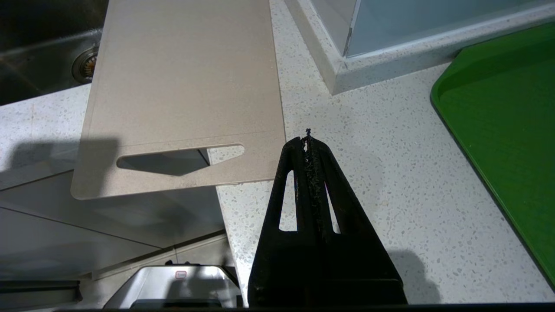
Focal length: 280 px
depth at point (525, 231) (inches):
11.4
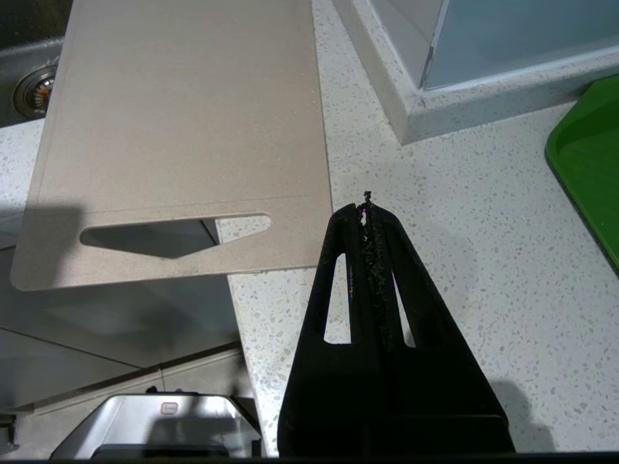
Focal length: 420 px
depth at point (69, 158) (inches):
14.9
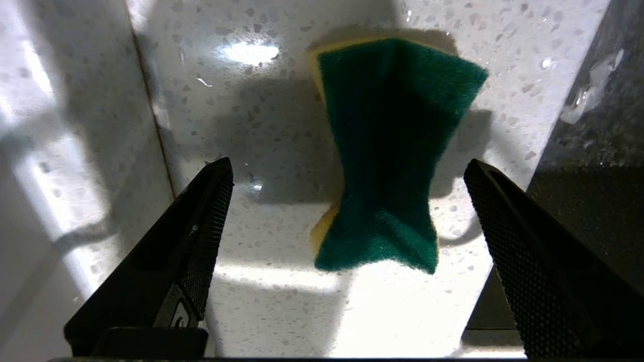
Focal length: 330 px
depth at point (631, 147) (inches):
14.3
